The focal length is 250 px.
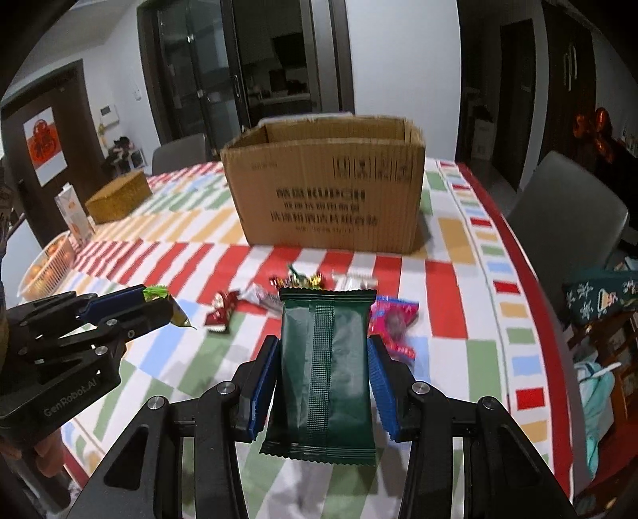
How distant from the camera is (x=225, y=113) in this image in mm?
1385

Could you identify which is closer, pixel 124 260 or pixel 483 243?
pixel 483 243

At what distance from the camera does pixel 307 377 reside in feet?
0.35

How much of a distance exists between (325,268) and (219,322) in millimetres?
142

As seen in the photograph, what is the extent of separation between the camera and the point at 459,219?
360 millimetres

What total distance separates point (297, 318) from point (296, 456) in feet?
0.23

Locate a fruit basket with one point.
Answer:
(48, 268)

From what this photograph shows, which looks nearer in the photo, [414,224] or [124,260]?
[414,224]

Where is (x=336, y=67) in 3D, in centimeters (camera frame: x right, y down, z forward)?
(7.7, -116.9, 102.1)

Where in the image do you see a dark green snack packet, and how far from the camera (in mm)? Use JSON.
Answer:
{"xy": [325, 371], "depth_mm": 110}

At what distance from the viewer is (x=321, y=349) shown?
11.6 centimetres

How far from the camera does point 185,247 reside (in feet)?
1.23

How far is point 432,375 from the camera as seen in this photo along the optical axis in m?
0.19

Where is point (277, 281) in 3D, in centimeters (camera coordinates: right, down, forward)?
(-5.1, 0.7, 27.6)

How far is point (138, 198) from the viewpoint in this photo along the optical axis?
0.58 metres

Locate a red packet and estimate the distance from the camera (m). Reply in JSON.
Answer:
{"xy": [221, 313], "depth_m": 0.248}

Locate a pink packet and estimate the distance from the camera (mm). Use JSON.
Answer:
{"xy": [393, 323], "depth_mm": 208}

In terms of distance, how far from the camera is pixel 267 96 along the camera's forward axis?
2987mm

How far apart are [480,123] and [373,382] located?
3.60m

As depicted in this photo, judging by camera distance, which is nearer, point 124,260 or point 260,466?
point 260,466

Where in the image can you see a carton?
(74, 218)

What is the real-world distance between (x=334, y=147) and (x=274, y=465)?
0.29 meters
